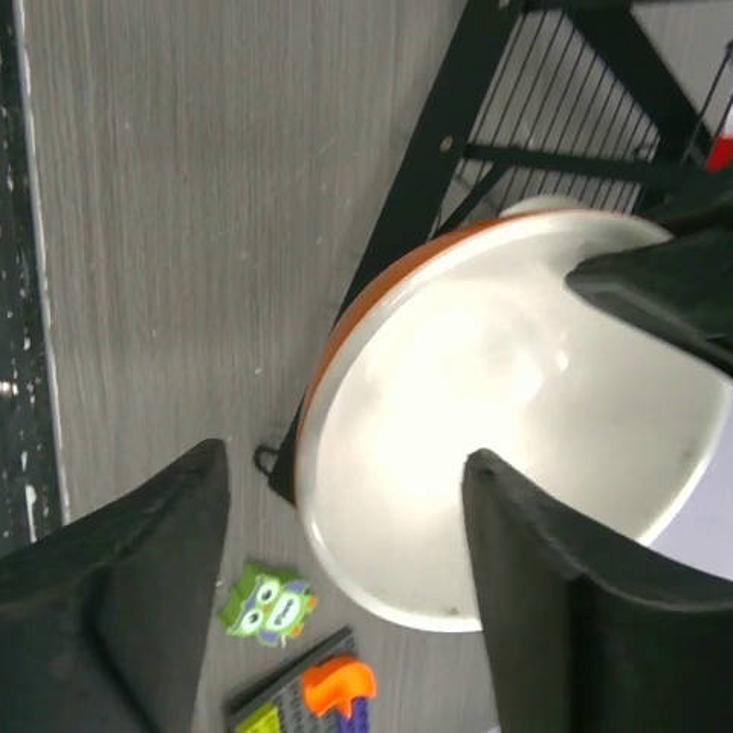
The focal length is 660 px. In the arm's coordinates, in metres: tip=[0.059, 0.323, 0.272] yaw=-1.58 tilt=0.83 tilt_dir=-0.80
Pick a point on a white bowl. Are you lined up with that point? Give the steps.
White bowl: at (475, 362)
Spot straight below the gripper: (315, 438)
Gap right in the picture: about 0.061 m
Gap up in the picture: about 0.006 m
Picture right, in the arm's axes = (cos(yaw), sin(yaw)) = (cos(-1.58), sin(-1.58)) = (-0.009, -1.000)
Picture up, in the arm's axes = (-sin(yaw), cos(yaw)) = (1.000, -0.009)
Move = gap right * picture right + gap up * picture up = 0.061 * (-0.009, -1.000) + 0.006 * (1.000, -0.009) = (0.005, -0.061) m
Goal = tip + move = (0.059, 0.323) + (0.005, -0.061) = (0.064, 0.262) m
Distance to move = sqrt(0.005^2 + (-0.061)^2) = 0.061 m
Lined up (within 0.02 m)? 0.061 >= 0.02, so no
